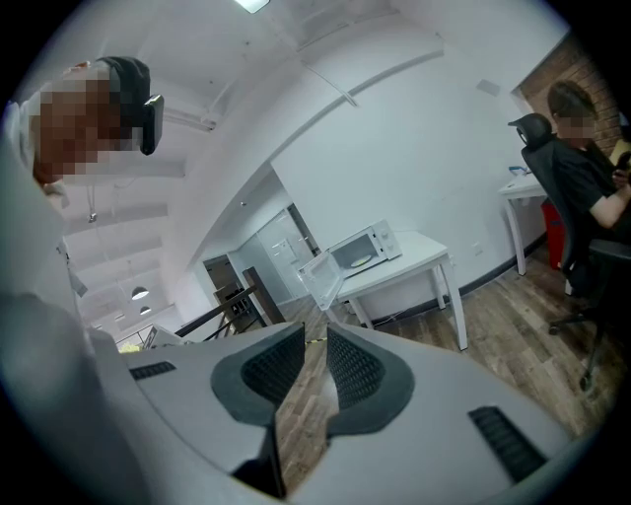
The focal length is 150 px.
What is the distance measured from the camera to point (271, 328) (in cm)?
9.5

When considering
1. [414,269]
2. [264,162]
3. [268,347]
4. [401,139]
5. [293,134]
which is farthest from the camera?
[264,162]

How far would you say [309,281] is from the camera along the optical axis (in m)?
0.746

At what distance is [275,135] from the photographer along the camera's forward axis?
1.369 meters

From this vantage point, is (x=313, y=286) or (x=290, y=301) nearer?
(x=313, y=286)

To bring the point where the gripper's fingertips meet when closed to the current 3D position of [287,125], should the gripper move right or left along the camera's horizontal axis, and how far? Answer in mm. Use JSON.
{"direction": "left", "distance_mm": 269}

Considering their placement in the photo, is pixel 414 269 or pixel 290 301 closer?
pixel 414 269

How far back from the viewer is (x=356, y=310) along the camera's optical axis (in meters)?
1.546

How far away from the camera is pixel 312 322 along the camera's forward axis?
2.622m

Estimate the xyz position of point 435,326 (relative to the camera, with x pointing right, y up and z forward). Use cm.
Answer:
(105.6, -63.3, 101.3)

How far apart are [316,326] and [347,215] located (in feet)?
6.204

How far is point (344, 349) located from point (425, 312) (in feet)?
5.526

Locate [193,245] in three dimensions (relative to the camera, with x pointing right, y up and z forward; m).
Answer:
(-2.507, 0.189, 2.652)

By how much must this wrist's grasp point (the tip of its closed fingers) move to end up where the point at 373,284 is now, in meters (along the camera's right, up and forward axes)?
(0.340, -0.117, 0.690)

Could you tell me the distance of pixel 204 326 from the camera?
3361 mm

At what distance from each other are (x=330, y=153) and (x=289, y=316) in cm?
341.8

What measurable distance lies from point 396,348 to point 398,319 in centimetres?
170.2

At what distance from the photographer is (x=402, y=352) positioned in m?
0.062

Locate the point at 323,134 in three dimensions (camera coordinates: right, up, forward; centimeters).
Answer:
(10.0, 115.9, 122.7)

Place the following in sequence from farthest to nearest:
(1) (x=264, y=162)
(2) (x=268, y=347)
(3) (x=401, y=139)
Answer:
(1) (x=264, y=162)
(3) (x=401, y=139)
(2) (x=268, y=347)

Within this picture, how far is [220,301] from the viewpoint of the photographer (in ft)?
9.680

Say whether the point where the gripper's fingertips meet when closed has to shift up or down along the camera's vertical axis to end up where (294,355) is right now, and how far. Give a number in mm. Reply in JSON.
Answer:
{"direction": "down", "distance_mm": 20}

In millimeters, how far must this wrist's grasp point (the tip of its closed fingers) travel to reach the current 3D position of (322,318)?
2684

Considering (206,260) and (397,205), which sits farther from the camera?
(206,260)

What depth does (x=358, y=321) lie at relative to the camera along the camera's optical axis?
1807mm

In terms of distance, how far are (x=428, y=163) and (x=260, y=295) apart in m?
2.601

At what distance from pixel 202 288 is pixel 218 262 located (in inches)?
42.88
